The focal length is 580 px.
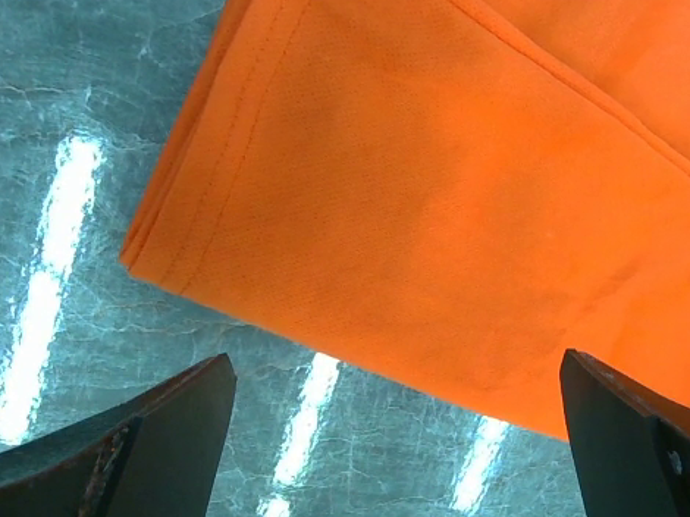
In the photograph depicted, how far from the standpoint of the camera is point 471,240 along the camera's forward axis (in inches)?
8.42

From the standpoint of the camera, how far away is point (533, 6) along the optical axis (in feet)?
0.665

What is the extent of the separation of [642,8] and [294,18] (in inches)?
5.25

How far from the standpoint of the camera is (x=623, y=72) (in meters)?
0.217

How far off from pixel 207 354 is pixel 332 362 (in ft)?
0.147

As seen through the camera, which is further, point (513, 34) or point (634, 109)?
point (634, 109)

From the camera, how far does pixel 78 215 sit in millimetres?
187

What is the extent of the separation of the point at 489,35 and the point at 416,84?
3.1cm

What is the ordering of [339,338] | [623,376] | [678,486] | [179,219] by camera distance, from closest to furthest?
1. [678,486]
2. [623,376]
3. [179,219]
4. [339,338]

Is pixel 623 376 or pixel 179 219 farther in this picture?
pixel 179 219

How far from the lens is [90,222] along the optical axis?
18.8cm

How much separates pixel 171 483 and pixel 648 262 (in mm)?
210

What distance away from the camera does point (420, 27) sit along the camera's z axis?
0.193 meters

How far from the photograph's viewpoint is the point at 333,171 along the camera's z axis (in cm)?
19.8

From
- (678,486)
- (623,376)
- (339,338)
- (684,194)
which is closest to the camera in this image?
(678,486)

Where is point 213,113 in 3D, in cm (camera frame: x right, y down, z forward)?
(-4.0, -4.4, 18.5)

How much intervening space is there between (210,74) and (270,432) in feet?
0.412

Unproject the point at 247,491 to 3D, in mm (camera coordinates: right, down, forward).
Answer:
(-37, 88, 216)

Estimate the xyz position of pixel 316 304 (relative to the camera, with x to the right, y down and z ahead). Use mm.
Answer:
(-10, 16, 204)

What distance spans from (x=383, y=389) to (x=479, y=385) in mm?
40

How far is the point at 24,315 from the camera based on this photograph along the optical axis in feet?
0.617

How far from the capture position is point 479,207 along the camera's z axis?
212mm

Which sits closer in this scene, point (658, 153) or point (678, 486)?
point (678, 486)
